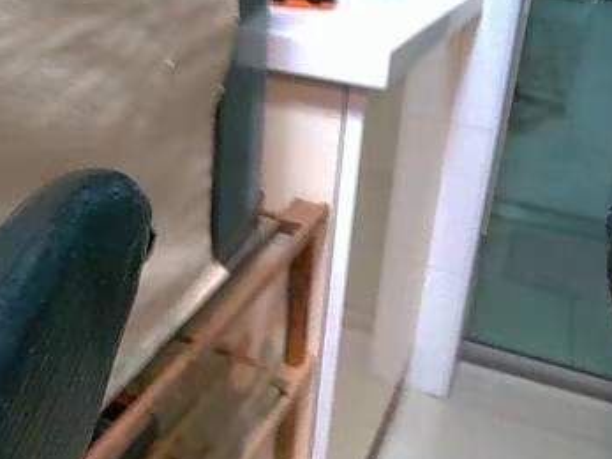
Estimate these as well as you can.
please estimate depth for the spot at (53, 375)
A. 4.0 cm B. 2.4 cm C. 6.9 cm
C
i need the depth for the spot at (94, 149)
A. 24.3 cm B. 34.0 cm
B
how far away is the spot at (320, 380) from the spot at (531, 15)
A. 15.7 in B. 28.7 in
B
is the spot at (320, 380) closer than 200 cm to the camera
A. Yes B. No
A
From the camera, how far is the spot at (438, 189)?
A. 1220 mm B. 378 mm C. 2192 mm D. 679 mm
A
